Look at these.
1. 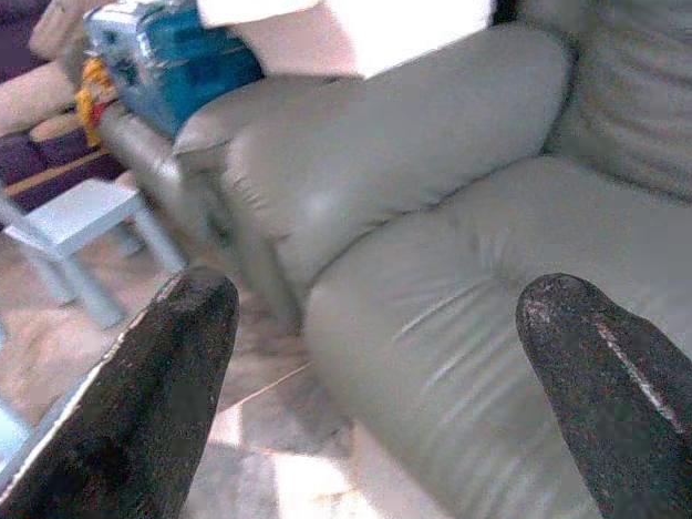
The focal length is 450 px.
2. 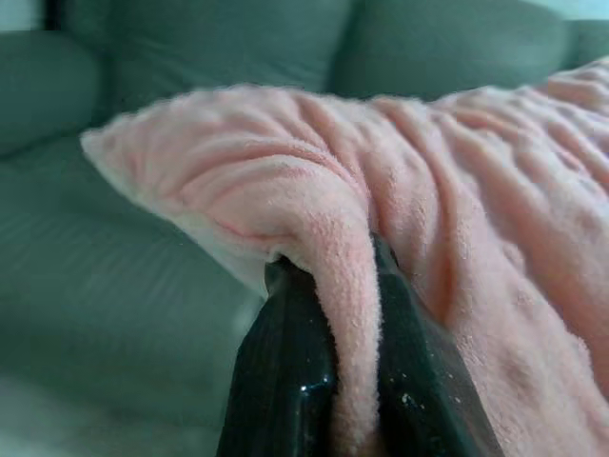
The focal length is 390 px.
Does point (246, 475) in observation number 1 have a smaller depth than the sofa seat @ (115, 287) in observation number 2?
no

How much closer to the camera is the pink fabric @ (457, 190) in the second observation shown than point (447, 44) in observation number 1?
64.5 cm

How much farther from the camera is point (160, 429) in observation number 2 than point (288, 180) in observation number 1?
31.5 cm

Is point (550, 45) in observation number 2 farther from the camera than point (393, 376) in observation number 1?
yes

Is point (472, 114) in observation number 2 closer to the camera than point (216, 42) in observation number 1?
yes

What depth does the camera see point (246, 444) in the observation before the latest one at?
95.3 cm

